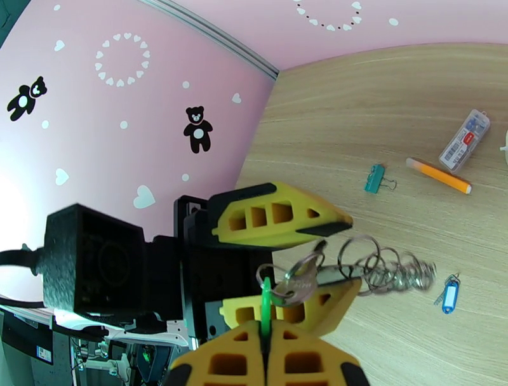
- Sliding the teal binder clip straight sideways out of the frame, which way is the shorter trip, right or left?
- right
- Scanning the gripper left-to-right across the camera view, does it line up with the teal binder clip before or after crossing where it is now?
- after
